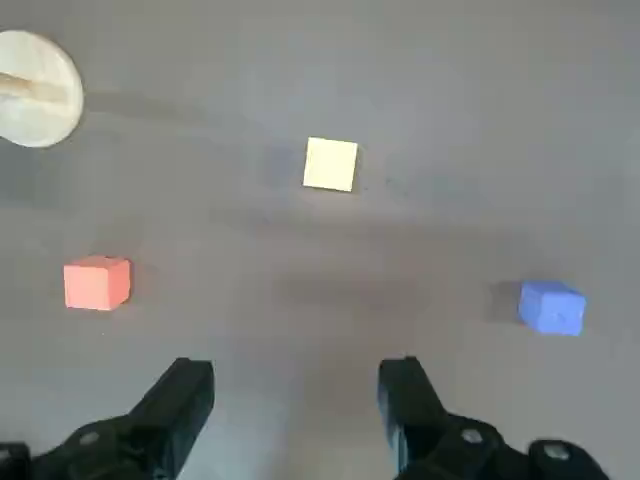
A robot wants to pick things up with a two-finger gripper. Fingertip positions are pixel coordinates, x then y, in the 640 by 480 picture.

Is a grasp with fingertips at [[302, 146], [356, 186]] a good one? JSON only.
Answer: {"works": true}

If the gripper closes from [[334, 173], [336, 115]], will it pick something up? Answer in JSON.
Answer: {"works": false, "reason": "finger_hits_object"}

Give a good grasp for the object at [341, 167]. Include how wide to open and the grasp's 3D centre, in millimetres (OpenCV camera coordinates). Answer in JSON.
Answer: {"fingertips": [[300, 161], [360, 168]], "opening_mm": 81, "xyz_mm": [10, -105, 514]}

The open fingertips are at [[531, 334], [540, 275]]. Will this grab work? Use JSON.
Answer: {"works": true}

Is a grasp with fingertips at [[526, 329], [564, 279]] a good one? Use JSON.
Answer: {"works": true}

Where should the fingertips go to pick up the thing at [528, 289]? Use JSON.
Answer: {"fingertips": [[533, 330], [573, 283]]}

